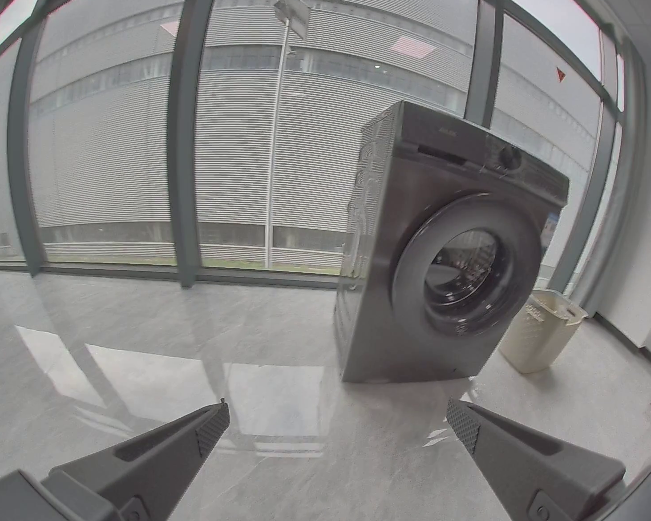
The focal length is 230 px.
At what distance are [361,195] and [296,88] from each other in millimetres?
762

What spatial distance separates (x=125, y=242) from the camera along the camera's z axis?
1.176 m

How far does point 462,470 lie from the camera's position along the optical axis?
0.447 m

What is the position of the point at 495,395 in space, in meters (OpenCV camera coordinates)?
(0.702, 0.536, 0.712)

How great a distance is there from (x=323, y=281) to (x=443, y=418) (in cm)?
94.1

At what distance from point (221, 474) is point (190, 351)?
0.492 m

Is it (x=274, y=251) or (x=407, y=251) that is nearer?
(x=407, y=251)

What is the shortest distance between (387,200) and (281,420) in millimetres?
670

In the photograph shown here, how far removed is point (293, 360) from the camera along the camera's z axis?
32.48 inches

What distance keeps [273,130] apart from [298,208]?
1.387 ft

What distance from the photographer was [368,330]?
2.071 feet

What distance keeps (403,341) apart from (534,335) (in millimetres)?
715

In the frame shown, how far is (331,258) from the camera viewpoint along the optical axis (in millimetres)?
1377

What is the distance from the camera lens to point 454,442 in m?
0.535

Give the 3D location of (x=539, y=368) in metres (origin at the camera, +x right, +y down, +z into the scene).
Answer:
(1.099, 0.517, 0.819)

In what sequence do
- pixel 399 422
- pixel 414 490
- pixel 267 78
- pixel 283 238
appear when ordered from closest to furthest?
pixel 414 490 → pixel 399 422 → pixel 267 78 → pixel 283 238

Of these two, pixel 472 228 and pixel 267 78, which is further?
pixel 267 78

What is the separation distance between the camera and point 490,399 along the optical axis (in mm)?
693

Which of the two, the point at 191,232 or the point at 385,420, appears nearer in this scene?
the point at 385,420

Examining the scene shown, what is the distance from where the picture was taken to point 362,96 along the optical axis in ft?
3.386

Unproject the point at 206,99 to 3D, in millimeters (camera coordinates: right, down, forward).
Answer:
(-584, -808, 961)

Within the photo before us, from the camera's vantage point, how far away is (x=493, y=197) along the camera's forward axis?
0.491m

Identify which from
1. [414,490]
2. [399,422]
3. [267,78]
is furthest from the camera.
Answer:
[267,78]
